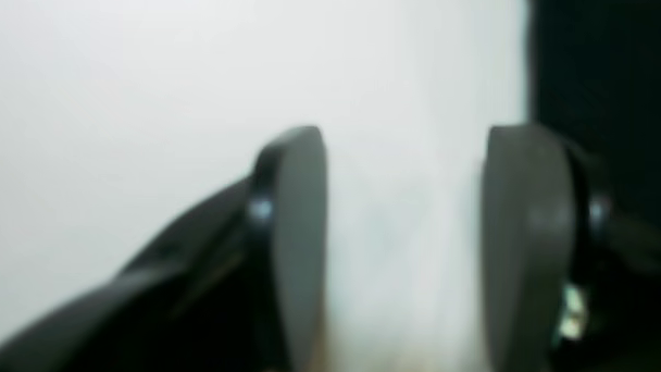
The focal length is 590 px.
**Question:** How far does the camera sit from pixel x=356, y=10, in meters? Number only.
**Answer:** 0.12

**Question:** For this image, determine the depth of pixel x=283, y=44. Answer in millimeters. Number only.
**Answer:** 120

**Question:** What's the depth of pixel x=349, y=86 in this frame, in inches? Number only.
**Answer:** 5

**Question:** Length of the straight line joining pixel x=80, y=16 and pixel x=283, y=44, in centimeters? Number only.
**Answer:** 4

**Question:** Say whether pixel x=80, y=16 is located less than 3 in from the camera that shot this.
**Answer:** Nope.

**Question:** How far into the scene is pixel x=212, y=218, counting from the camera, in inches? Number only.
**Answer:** 4

